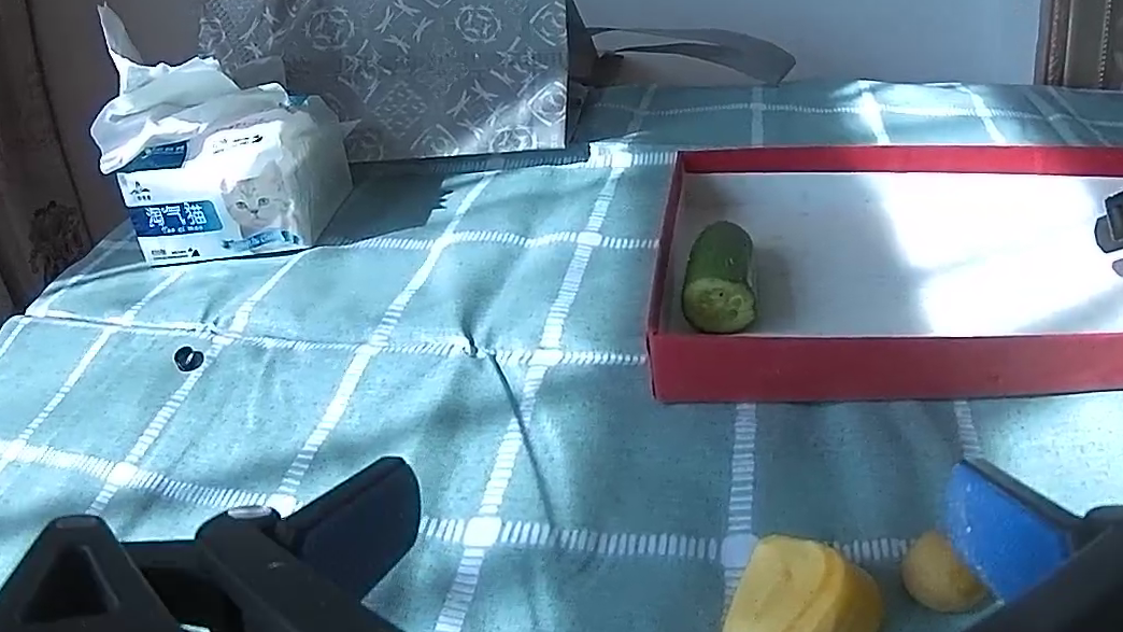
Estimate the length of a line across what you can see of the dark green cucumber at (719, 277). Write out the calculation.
Actual size ≈ 3.1 cm
Endpoints: (684, 277), (753, 277)
Size in pixels = 753 - 684 = 69 px
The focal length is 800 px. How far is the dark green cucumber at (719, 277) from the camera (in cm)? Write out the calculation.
Depth = focal length · actual size / size in pixels = 800 · 3.1 / 69 = 35.9 cm
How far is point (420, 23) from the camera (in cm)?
51.1
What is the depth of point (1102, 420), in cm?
29.4
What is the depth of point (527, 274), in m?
0.41
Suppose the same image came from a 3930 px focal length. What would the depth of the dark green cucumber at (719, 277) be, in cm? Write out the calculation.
Depth = focal length · actual size / size in pixels = 3930 · 3.1 / 69 = 176.6 cm
